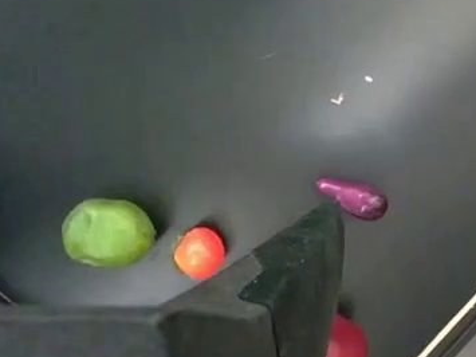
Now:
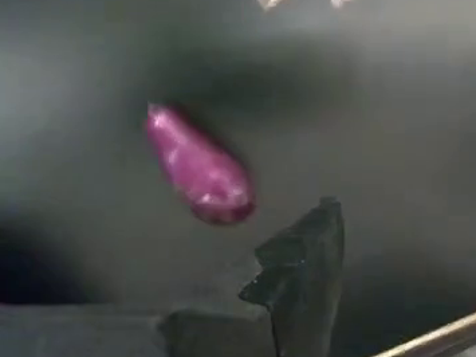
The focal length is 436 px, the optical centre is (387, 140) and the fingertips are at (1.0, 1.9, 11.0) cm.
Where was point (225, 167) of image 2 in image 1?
[364, 190]
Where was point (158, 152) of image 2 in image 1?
[331, 199]
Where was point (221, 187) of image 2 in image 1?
[366, 200]
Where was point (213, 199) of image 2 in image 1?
[366, 207]
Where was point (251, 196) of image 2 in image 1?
[384, 198]
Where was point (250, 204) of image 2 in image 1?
[385, 202]
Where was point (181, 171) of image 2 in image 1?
[345, 201]
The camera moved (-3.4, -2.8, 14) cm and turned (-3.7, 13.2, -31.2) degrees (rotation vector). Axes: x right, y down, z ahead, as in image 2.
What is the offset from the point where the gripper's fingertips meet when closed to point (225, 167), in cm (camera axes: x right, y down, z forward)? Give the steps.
Match in image 1: (364, 190)
Lens distortion: small
Corrected for the turn = (364, 190) rotated by (3.7, -13.2, 31.2) degrees = (249, 117)
Shift in y = 117 - 167 = -50 px
Pixels from centre = 117 - 140 = -23 px
Depth = (focal length · move down - pixels from centre · move ahead) / shift = (436 · (-2.8) - (-23) · 14) / (-50) = (-1220.8 - (-322)) / (-50) = -898.8 / (-50) = 18.0 cm
Right of the camera = (x - centre x) · depth / focal length = (225 - 387) · 18.0 / 436 = -6.7 cm
Down from the camera = (y - centre y) · depth / focal length = (167 - 140) · 18.0 / 436 = 1.1 cm
Offset = (right, down, depth) - fingertips = (-6.7, 1.1, 18.0) - (1.0, 1.9, 11.0) = (-7.7, -0.8, 7.0) cm
Is that point where the fingertips would close? no
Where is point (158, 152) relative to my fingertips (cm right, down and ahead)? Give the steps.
Match in image 1: (331, 199)
Lens distortion: small
Corrected for the turn = (331, 199) rotated by (3.7, -13.2, 31.2) degrees = (213, 107)
Shift in x = 213 - 158 = 55 px
Pixels from centre = 213 - 387 = -174 px
Depth = (focal length · move right - pixels from centre · move ahead) / shift = (436 · (-3.4) - (-174) · 14) / 55 = (-1482.4 - (-2436)) / 55 = 953.6 / 55 = 17.3 cm
Right of the camera = (x - centre x) · depth / focal length = (158 - 387) · 17.3 / 436 = -9.1 cm
Down from the camera = (y - centre y) · depth / focal length = (152 - 140) · 17.3 / 436 = 0.5 cm
Offset = (right, down, depth) - fingertips = (-9.1, 0.5, 17.3) - (1.0, 1.9, 11.0) = (-10.1, -1.4, 6.3) cm
Is that point where the fingertips would close? no
